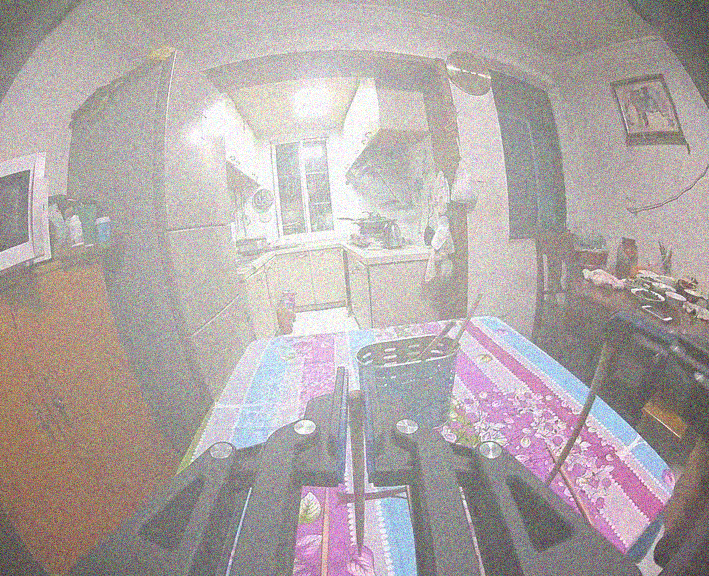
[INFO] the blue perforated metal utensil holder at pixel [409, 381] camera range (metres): 0.36
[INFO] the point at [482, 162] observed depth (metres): 1.41
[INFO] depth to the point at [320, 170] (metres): 3.39
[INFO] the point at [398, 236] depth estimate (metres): 2.15
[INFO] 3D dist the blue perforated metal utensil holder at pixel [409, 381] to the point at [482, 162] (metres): 1.61
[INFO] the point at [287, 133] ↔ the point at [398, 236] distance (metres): 2.30
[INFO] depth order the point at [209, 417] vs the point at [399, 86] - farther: point at [399, 86]
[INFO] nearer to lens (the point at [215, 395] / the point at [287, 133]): point at [215, 395]
